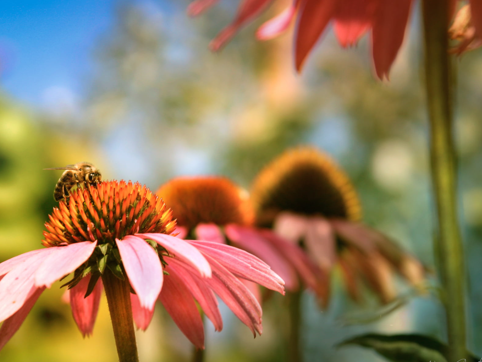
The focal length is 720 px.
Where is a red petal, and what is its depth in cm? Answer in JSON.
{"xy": [182, 308], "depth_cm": 17.0}
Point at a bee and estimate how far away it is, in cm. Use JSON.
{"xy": [74, 178], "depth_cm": 20.3}
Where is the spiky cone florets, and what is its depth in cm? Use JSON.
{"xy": [107, 214], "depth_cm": 16.7}
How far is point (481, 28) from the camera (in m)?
0.157
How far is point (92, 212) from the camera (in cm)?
16.6
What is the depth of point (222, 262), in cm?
15.7
